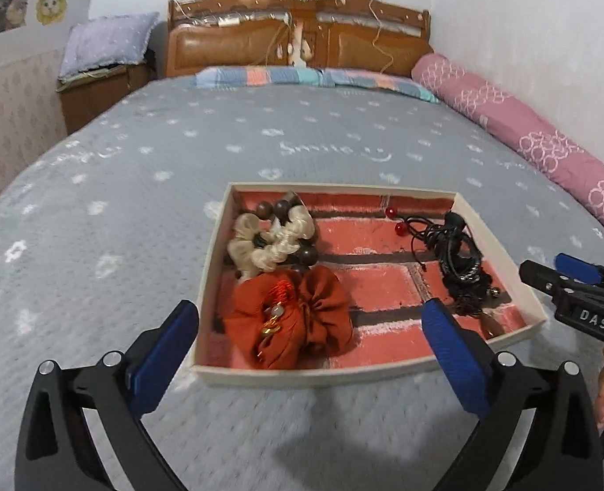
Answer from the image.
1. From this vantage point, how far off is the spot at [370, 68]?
1392 mm
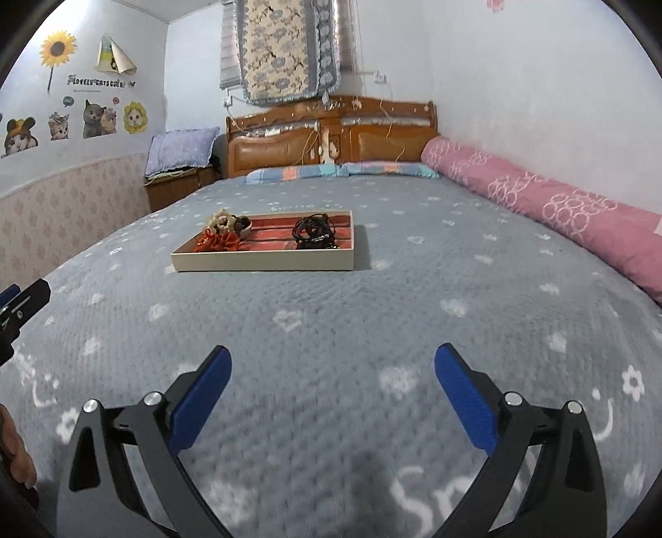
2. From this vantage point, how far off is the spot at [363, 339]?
251 mm
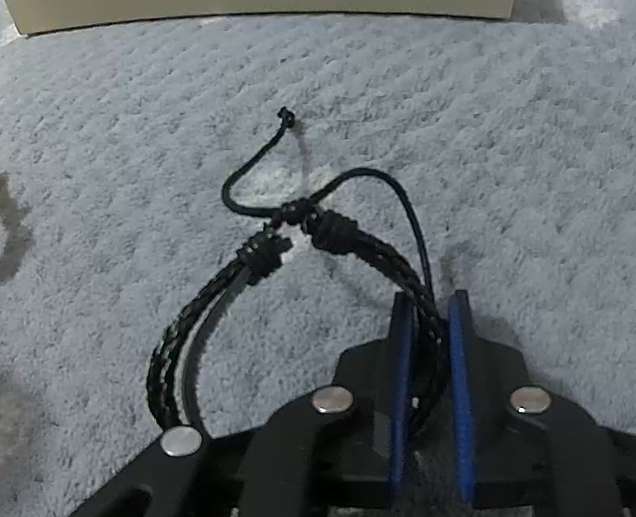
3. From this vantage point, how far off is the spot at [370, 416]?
79 mm
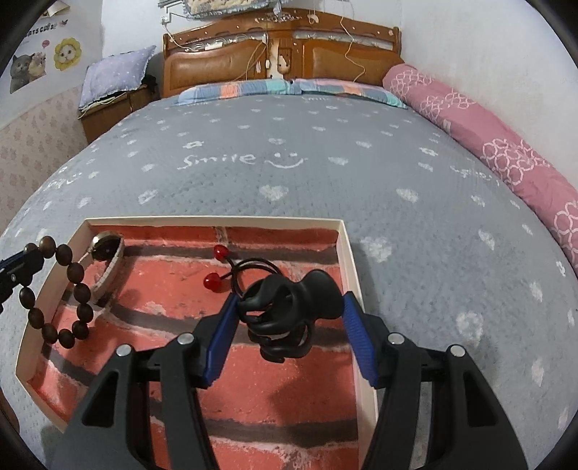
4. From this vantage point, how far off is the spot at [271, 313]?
98 mm
